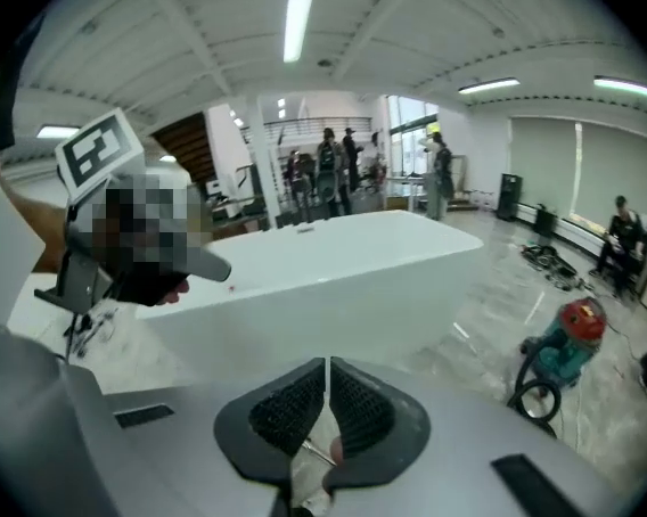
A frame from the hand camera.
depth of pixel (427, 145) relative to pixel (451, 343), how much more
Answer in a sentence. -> My estimate is 1672 millimetres.
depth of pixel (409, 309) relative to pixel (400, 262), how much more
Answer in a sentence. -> My estimate is 95 millimetres.
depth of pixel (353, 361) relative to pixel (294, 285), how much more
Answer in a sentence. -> My estimate is 222 millimetres.
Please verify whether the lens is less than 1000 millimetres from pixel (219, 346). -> yes
